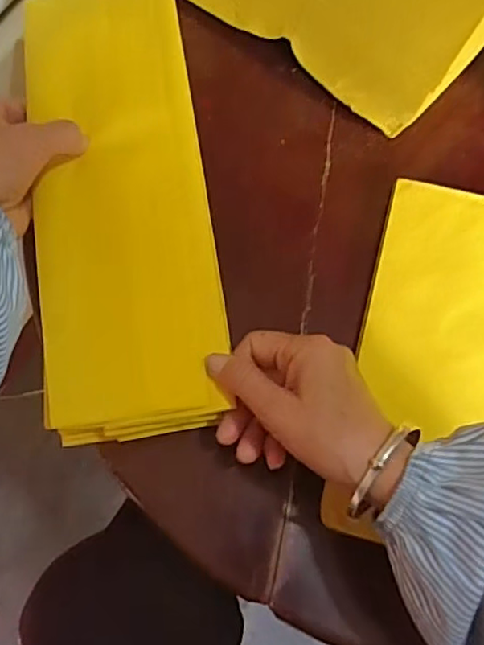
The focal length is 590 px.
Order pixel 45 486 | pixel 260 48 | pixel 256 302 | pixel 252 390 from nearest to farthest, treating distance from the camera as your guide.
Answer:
pixel 252 390, pixel 256 302, pixel 260 48, pixel 45 486

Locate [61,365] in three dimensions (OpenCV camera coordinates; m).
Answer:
(-0.112, 0.027, 0.363)

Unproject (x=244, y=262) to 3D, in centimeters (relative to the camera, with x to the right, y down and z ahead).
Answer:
(0.2, -4.6, 45.0)

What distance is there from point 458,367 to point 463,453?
0.436ft

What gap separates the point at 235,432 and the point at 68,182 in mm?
209

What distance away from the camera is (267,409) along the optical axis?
0.338 m

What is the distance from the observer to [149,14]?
45.9 cm

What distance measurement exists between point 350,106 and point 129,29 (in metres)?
0.187

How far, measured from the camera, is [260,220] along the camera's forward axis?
46.5 centimetres

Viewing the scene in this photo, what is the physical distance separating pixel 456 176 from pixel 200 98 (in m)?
0.237

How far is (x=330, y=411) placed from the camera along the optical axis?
1.072ft

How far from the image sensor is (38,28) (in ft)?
1.523

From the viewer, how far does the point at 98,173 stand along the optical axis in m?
0.417

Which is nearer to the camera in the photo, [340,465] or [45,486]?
[340,465]

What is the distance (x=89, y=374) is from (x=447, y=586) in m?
0.230

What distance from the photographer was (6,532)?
858 mm

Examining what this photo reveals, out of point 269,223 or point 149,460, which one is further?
point 269,223

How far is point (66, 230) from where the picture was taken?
395 mm

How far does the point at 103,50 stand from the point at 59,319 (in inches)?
8.79

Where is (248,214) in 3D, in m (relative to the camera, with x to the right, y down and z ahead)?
(0.005, -0.085, 0.467)

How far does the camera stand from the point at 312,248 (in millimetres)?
459

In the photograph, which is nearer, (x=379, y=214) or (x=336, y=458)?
(x=336, y=458)

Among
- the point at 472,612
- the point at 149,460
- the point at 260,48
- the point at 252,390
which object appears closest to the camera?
the point at 472,612
